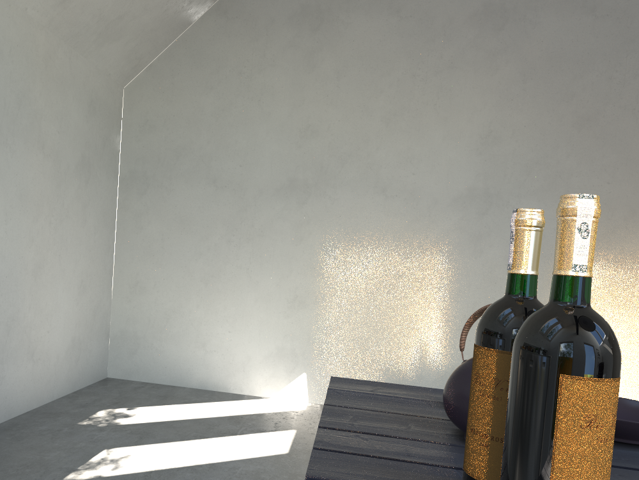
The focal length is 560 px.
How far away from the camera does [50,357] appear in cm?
347

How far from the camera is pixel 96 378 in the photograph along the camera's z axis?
4155 mm

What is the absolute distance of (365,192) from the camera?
14.1 feet

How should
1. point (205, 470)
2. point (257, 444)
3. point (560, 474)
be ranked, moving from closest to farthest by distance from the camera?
point (560, 474) < point (205, 470) < point (257, 444)

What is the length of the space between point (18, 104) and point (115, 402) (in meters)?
2.01

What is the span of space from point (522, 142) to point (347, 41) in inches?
57.1

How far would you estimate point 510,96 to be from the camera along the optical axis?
14.0ft

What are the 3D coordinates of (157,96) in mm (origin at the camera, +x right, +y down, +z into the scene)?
(-1280, -1140, 4447)

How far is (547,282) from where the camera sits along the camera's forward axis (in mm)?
4176

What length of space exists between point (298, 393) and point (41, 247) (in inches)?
84.4

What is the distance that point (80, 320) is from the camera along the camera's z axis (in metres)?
3.88

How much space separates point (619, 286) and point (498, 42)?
1891mm

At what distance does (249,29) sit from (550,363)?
14.2ft

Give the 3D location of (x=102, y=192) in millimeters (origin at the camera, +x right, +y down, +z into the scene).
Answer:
(-1651, -365, 4153)

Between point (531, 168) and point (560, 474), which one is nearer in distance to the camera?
point (560, 474)

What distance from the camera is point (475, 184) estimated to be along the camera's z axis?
425cm

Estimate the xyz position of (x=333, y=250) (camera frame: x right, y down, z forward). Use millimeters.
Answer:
(104, 83, 4287)

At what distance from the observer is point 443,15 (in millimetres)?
4324

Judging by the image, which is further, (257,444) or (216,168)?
(216,168)

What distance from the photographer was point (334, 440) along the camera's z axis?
84 centimetres

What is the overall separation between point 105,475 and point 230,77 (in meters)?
3.09

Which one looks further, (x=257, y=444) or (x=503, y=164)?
(x=503, y=164)

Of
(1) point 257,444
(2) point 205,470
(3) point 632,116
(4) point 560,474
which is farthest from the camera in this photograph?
(3) point 632,116
